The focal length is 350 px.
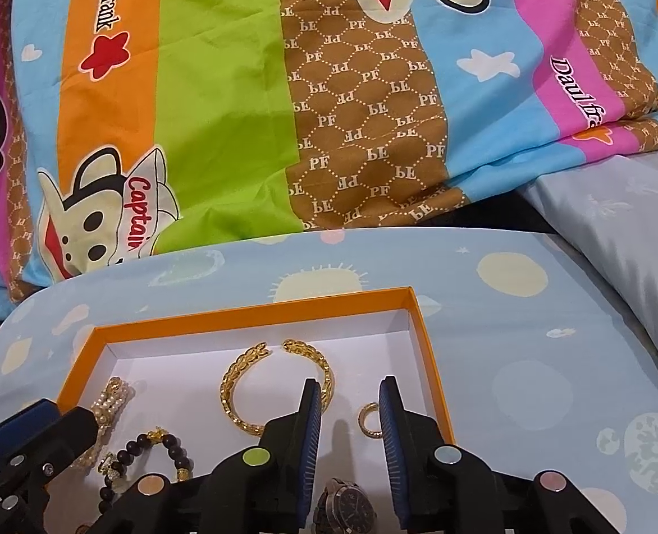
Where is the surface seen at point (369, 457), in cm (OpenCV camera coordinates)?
(1.7, 8.2, 13.4)

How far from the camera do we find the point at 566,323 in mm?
174

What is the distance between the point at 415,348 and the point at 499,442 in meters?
0.065

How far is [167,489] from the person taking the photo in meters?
0.059

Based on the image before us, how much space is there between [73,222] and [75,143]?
0.302 feet

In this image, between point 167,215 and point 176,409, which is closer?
point 176,409

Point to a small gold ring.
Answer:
(370, 419)

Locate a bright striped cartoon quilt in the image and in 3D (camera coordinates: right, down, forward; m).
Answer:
[346,68], at (0.015, -0.202, 0.312)

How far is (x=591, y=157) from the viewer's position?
0.875ft

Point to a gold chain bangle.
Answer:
[239, 382]

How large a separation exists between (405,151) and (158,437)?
274 millimetres

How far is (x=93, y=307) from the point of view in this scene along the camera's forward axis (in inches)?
10.42

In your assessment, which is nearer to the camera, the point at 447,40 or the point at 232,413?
the point at 232,413

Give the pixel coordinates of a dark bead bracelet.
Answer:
(165, 447)

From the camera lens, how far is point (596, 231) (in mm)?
191

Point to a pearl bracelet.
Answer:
(109, 397)

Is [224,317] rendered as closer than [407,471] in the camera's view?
No

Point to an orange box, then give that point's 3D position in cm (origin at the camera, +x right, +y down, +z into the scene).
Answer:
(245, 312), at (-4.6, 2.5, 18.7)

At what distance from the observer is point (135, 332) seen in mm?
194

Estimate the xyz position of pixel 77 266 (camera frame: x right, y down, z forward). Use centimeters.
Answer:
(-29.1, -0.9, 32.7)

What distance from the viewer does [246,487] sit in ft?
0.204

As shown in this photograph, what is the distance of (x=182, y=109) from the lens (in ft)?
1.023

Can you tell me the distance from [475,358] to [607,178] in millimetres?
238
